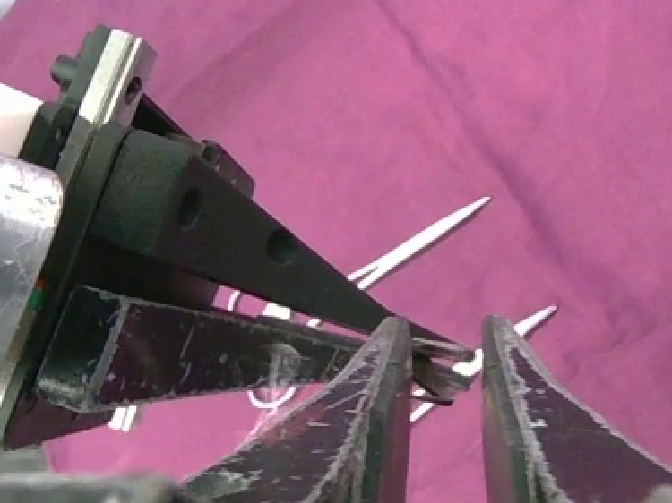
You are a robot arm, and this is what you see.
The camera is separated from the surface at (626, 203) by 0.338 m.
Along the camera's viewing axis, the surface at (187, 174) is 0.149 m out.
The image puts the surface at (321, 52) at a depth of 0.479 m.
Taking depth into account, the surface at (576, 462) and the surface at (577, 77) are 0.331 m apart.
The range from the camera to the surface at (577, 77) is 0.374 m.
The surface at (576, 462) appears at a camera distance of 0.078 m.
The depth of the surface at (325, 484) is 0.074 m.
